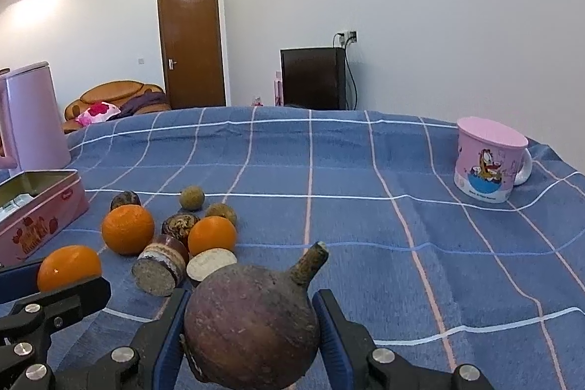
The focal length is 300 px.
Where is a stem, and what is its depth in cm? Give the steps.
Location: (314, 259)
Edges: (294, 282), (326, 249)
Size in pixels = √((326 − 294)² + (282 − 249)²) = 46 px
Physical size ≈ 1.6 cm
Distance from the camera = focal length × physical size ÷ size in pixels = 300 × 1.6 ÷ 46 = 10.4 cm
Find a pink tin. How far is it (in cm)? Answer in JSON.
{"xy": [3, 226], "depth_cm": 21.8}
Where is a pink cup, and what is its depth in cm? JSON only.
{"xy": [495, 161], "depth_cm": 26.0}
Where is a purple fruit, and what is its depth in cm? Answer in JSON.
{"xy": [250, 322], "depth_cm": 8.5}
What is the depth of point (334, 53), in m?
1.432
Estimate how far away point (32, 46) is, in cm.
299.4
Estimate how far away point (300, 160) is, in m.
0.411
